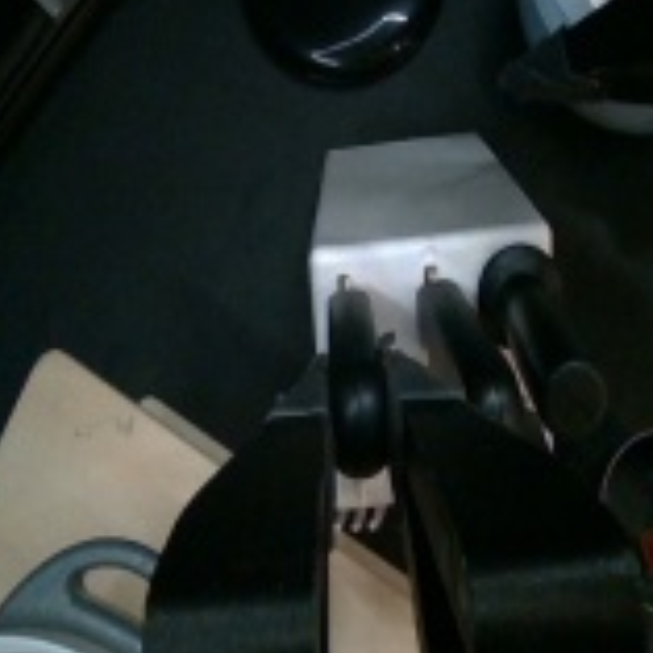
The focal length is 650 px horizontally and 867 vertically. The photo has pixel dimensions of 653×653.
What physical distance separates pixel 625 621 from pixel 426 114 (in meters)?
0.263

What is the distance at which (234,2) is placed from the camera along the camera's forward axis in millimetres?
330

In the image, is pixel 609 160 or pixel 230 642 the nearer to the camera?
pixel 230 642

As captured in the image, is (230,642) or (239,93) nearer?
(230,642)

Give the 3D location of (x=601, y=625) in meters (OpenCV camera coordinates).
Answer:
(0.031, 0.025, 0.072)

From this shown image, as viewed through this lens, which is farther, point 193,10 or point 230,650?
point 193,10

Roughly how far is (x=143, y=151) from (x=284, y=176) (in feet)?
0.234

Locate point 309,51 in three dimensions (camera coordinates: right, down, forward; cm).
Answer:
(-0.8, -10.0, 31.3)

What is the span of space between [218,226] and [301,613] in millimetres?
253

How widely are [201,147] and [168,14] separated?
0.194 ft

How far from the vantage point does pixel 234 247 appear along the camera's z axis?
1.020 feet

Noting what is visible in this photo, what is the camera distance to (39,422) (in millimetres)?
199

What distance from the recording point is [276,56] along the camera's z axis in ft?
1.049

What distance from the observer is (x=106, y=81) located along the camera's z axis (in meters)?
0.328

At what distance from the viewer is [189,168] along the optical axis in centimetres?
31.9

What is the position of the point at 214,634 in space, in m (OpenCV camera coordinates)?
(-0.012, 0.025, 0.072)

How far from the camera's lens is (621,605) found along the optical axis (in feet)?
0.238

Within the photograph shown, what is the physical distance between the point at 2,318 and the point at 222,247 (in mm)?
109

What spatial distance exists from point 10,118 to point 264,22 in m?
0.129

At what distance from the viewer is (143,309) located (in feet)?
1.017

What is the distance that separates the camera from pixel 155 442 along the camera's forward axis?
197 millimetres
